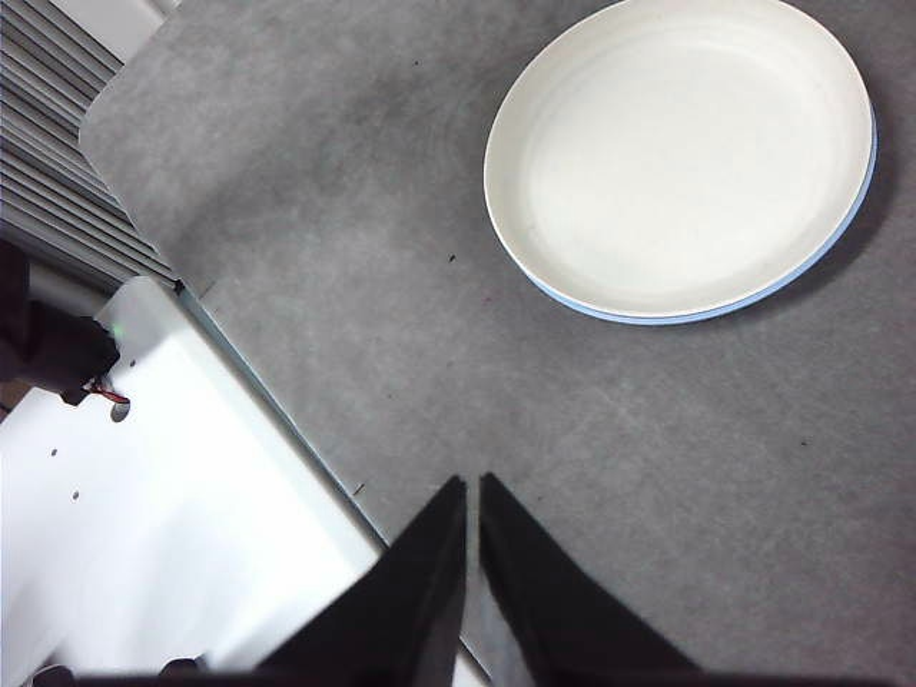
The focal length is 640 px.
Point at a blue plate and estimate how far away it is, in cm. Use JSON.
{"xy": [848, 215], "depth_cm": 30.5}
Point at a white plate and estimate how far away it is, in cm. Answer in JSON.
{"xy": [676, 150], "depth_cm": 37.6}
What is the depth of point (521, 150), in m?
0.408
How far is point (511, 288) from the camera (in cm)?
39.9
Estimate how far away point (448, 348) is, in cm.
40.1
